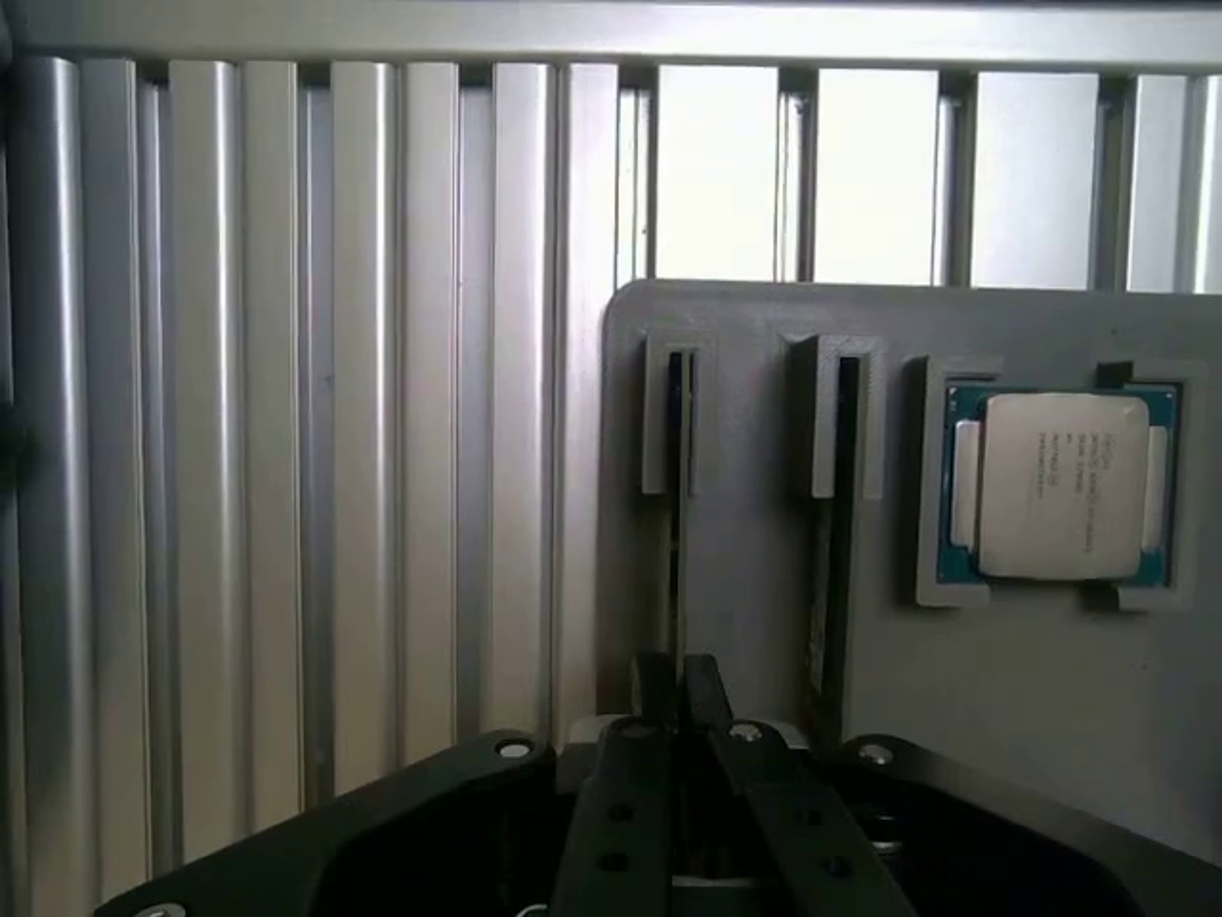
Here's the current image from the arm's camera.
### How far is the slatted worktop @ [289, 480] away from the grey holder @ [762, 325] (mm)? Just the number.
125

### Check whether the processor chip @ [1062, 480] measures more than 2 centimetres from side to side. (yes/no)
yes

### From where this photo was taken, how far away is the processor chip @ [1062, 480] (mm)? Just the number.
169

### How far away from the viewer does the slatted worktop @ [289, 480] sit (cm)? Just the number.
19.1

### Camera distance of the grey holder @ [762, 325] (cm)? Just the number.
18.3

